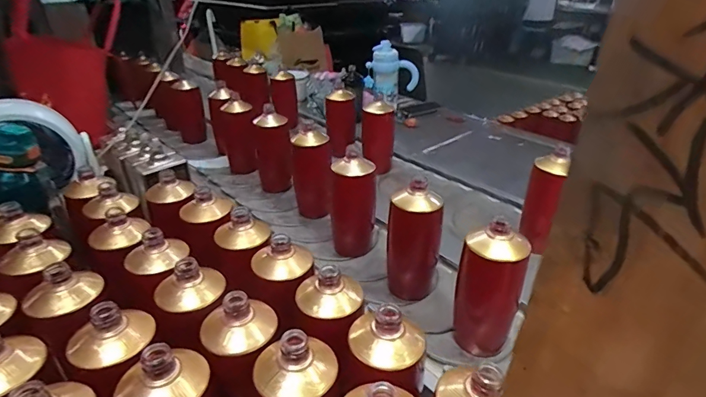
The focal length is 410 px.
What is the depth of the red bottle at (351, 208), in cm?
75.7
